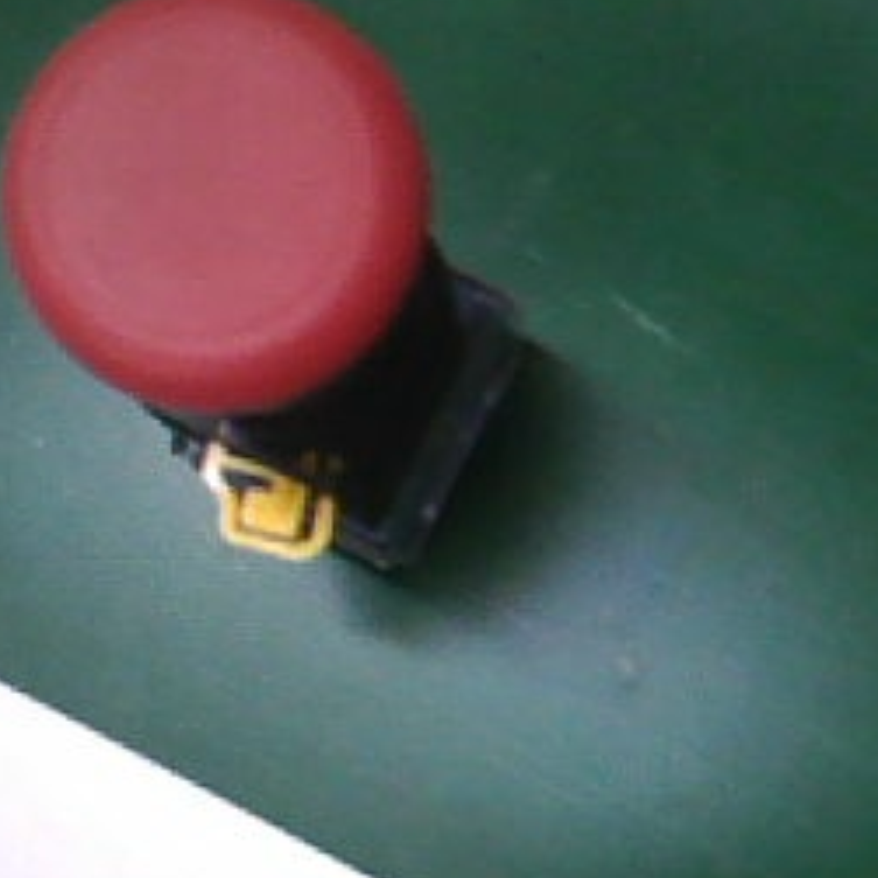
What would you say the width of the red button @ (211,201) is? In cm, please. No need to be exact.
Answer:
3
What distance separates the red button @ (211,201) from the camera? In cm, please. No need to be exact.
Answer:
13
